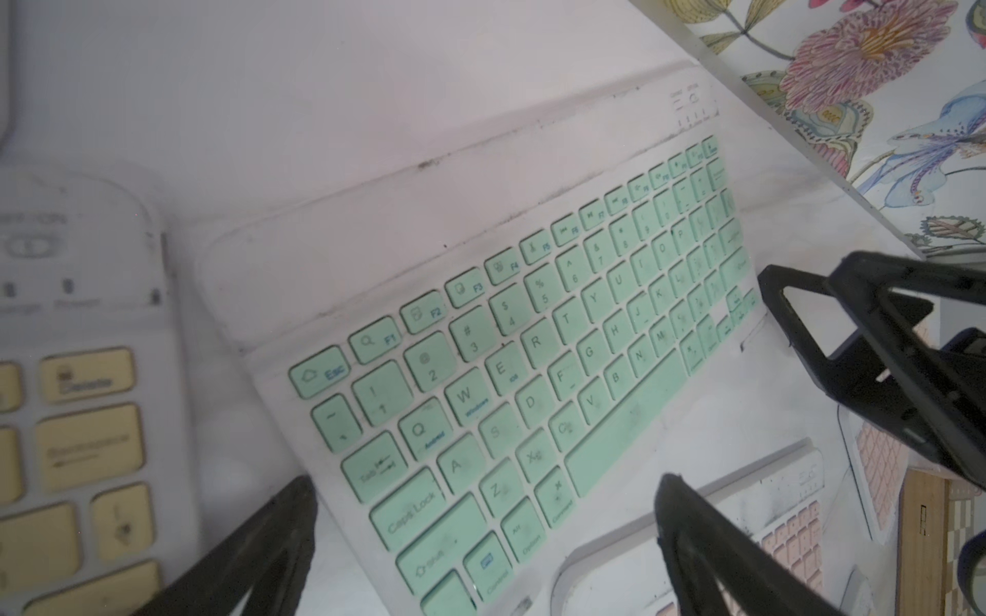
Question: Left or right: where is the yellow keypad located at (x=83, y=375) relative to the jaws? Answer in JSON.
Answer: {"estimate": "left"}

